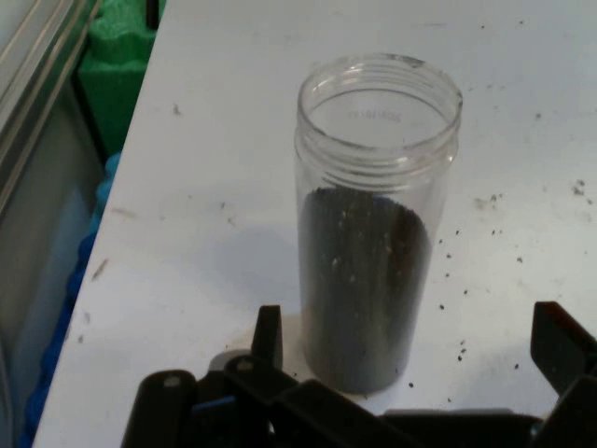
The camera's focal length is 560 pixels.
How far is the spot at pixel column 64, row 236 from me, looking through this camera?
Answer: 83.0 centimetres
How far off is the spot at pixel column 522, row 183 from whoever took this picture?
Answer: 44.0 centimetres
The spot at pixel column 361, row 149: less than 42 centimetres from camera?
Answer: yep
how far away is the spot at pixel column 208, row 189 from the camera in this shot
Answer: 44.8 centimetres
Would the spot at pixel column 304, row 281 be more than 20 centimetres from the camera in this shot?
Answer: yep
